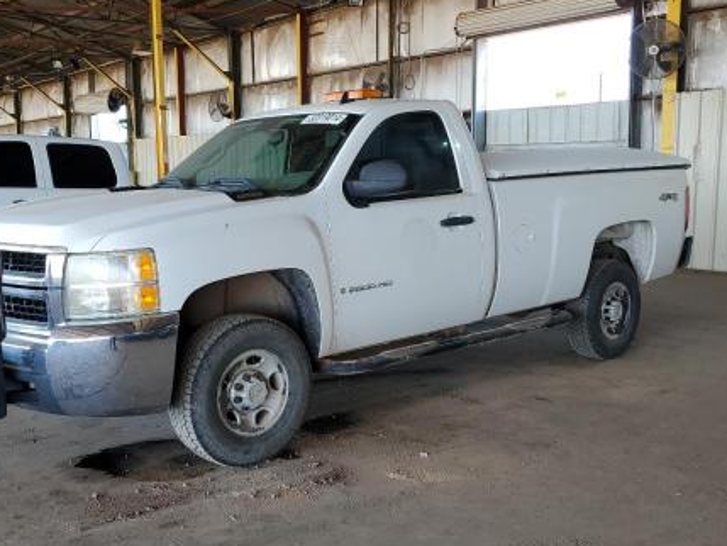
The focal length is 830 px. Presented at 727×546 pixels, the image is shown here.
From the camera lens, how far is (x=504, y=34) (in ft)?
47.0

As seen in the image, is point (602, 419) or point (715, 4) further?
point (715, 4)

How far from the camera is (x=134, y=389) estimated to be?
148 inches

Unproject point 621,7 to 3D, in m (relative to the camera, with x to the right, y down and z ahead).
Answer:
(3.73, -3.84, 12.33)

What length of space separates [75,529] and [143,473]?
2.25 ft

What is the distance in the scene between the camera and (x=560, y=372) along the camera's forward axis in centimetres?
623

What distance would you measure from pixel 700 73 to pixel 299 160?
9133mm

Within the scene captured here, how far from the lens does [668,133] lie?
12.0 meters

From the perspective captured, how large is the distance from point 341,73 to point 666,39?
25.9 ft

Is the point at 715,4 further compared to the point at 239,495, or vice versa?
the point at 715,4

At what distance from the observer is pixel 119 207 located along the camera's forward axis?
409cm

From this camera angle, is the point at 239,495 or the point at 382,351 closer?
the point at 239,495

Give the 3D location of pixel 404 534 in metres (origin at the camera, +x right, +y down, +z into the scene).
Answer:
(0.17, 1.11, 3.51)

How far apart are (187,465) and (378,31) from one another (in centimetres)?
1394

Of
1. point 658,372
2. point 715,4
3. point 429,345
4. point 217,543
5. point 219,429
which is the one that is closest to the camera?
point 217,543

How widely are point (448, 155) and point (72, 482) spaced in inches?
114

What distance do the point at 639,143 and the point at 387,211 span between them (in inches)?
361

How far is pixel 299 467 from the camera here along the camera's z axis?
4.29 metres

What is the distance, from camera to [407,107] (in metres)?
5.10

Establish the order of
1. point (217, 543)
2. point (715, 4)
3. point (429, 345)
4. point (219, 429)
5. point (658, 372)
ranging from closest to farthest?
point (217, 543) → point (219, 429) → point (429, 345) → point (658, 372) → point (715, 4)

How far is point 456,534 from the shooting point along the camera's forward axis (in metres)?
3.50

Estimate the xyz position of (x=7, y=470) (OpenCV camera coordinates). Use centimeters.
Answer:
(-186, 103, 426)

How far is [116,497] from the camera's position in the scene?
3.90 meters
